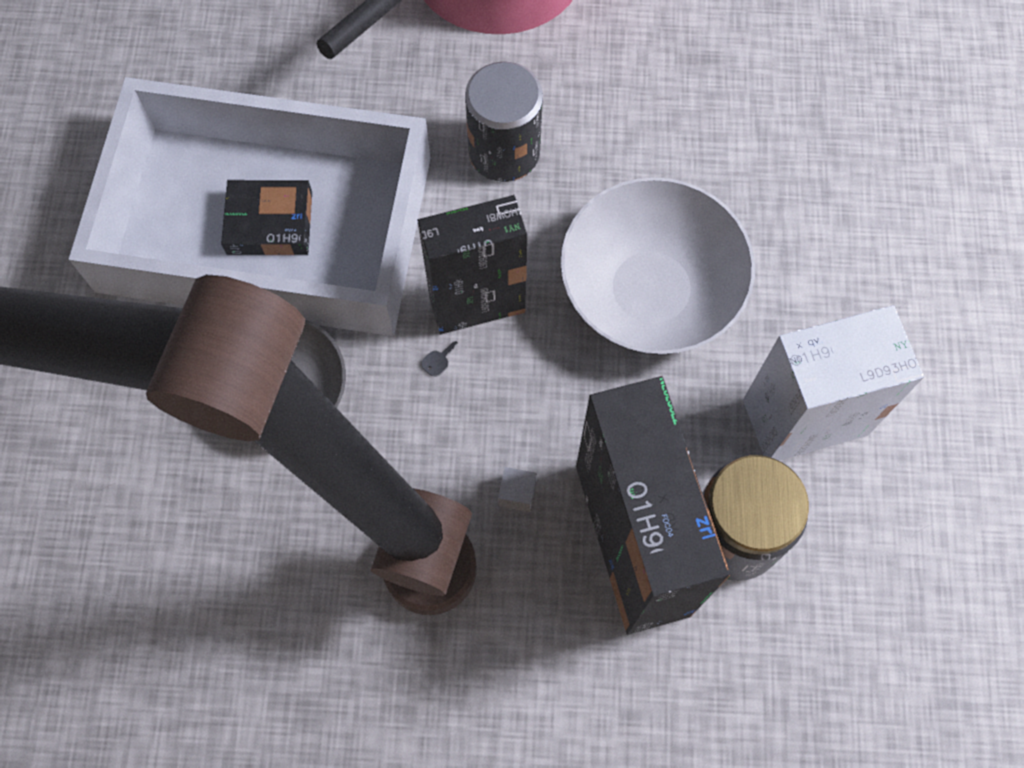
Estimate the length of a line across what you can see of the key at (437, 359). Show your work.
Actual size: about 4.1 cm
Opposite edges: (426, 371), (456, 342)
Size in pixels = sqrt((456 - 426)^2 + (371 - 342)^2) = 42 px
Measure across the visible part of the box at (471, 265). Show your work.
Actual size: about 9.0 cm
Opposite edges: (426, 277), (526, 252)
Size in pixels = sqrt((526 - 426)^2 + (277 - 252)^2) = 103 px
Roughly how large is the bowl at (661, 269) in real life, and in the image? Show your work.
Actual size: about 18.0 cm
Opposite edges: (591, 199), (723, 331)
Size in pixels = sqrt((723 - 591)^2 + (331 - 199)^2) = 187 px
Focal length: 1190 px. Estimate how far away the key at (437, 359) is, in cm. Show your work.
Distance from the camera = focal length * actual size / size in pixels = 1190 * 4.1 / 42 = 116.2 cm
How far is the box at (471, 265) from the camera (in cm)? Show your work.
Distance from the camera = focal length * actual size / size in pixels = 1190 * 9.0 / 103 = 104.0 cm
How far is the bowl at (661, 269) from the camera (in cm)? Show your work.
Distance from the camera = focal length * actual size / size in pixels = 1190 * 18.0 / 187 = 114.5 cm
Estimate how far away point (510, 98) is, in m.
1.126
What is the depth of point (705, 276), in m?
1.175
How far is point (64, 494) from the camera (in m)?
1.110
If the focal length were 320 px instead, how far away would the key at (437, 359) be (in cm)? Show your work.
Distance from the camera = focal length * actual size / size in pixels = 320 * 4.1 / 42 = 31.2 cm
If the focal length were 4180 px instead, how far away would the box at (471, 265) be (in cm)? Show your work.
Distance from the camera = focal length * actual size / size in pixels = 4180 * 9.0 / 103 = 365.2 cm
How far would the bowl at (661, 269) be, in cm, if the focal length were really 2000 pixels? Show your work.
Distance from the camera = focal length * actual size / size in pixels = 2000 * 18.0 / 187 = 192.5 cm
